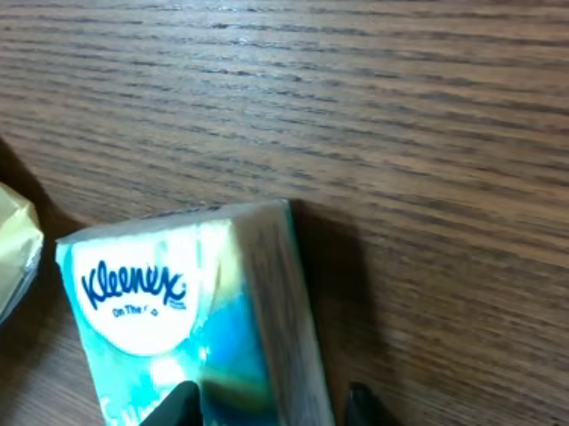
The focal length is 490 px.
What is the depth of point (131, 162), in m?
0.127
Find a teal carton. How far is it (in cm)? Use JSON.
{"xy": [184, 284], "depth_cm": 9.2}
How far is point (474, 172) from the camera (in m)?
0.088
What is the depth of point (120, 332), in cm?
10.3
